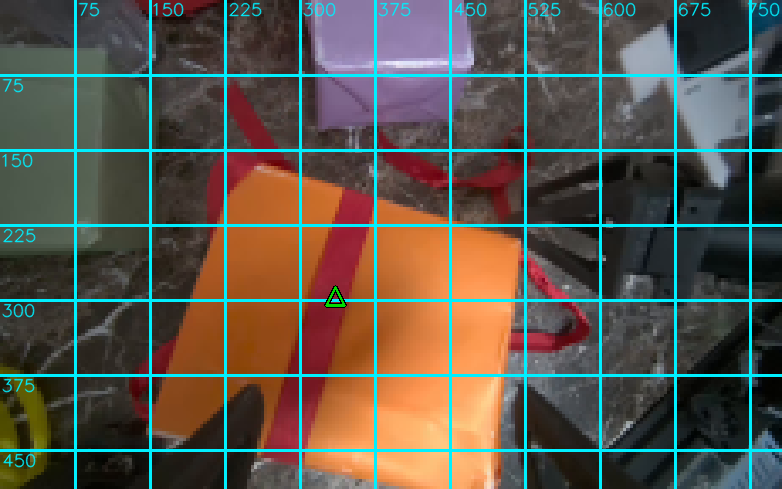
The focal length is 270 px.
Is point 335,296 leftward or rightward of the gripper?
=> Left.
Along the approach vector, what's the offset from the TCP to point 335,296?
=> About 58 millimetres.
